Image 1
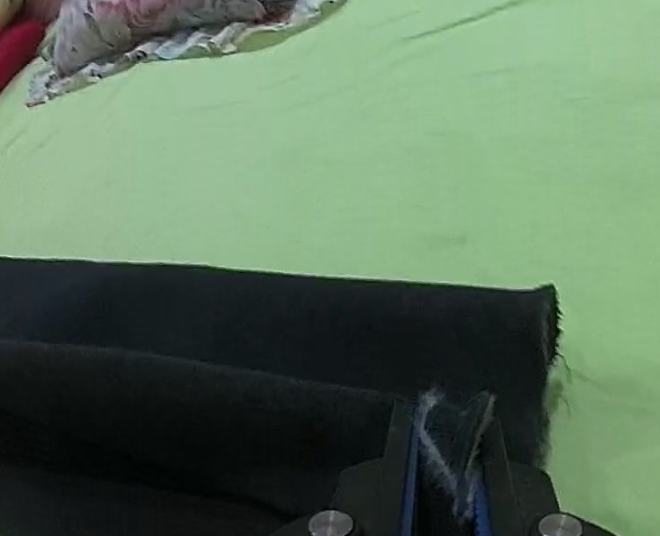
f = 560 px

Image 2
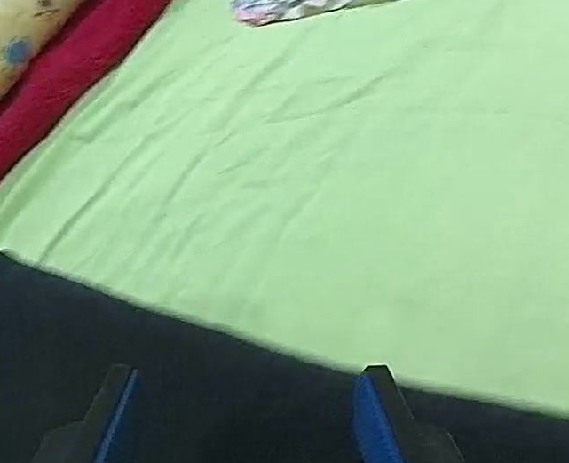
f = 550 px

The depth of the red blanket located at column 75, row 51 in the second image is 51cm.
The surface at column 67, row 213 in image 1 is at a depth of 37cm.
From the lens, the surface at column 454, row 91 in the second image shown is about 27cm away.
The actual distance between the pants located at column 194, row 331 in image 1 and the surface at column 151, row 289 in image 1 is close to 4cm.
